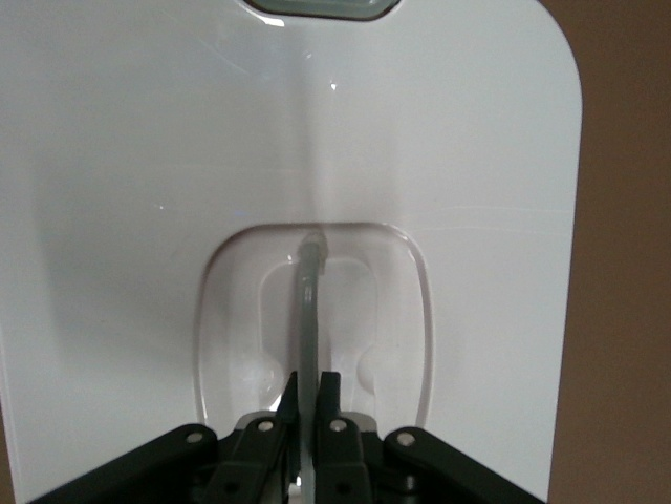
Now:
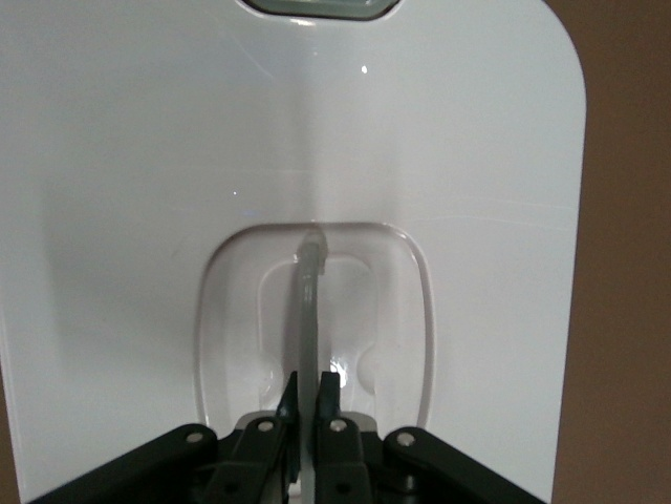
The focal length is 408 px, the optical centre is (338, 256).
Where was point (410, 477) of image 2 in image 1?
on the gripper
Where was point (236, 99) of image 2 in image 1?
[206, 116]
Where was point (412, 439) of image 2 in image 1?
on the gripper
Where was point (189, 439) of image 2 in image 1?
on the gripper
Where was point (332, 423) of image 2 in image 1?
on the gripper
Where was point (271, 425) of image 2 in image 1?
on the gripper
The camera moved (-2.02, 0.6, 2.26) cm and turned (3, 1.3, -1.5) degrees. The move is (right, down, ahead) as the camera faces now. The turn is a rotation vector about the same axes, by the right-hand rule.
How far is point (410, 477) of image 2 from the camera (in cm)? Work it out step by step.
Same point in image 1: it moves with the camera, so can't triangulate
Estimated depth ≈ 10.3 cm
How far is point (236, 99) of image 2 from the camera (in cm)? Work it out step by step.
Same point in image 1: (206, 116)
Lens distortion: small
Corrected for the turn = (206, 116) rotated by (-3, -1.3, 1.5) degrees = (201, 135)
Shift in y = 135 − 99 = 36 px
Pixels from centre = 135 − 256 = -121 px
Depth = (focal length × move down − pixels from centre × move ahead) / shift = (408 × 0.6 − (-121) × 2.26) / 36 = (244.8 − (-273.46)) / 36 = 518.26 / 36 = 14.4 cm
